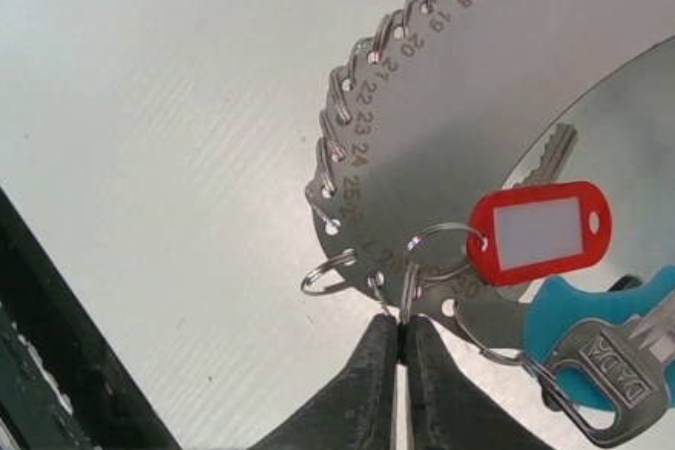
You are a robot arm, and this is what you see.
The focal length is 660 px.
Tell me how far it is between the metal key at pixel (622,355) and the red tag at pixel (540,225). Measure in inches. About 1.2 in.
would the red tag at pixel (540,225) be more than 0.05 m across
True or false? false
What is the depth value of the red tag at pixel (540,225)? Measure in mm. The red tag at pixel (540,225) sits about 140 mm away.
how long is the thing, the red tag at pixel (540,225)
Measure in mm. 31 mm, roughly.
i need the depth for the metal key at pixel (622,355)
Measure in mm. I'd say 132 mm.
